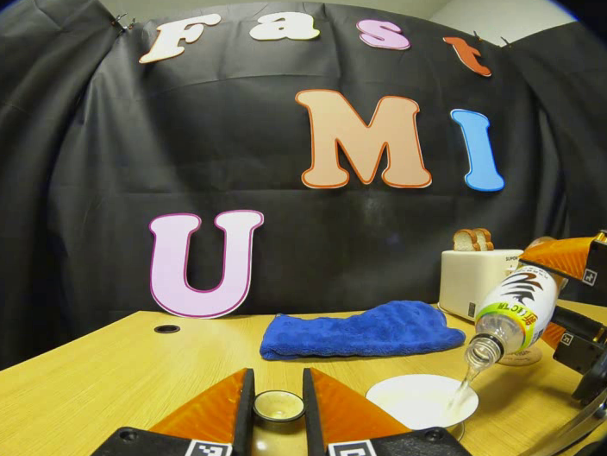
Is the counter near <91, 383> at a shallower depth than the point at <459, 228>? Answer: Yes.
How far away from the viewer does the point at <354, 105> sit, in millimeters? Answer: 819
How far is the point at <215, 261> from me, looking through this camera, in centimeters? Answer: 81.8
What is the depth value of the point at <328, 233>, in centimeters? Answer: 82.1
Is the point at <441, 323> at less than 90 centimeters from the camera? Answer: Yes.
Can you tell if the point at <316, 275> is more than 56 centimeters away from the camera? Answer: Yes.
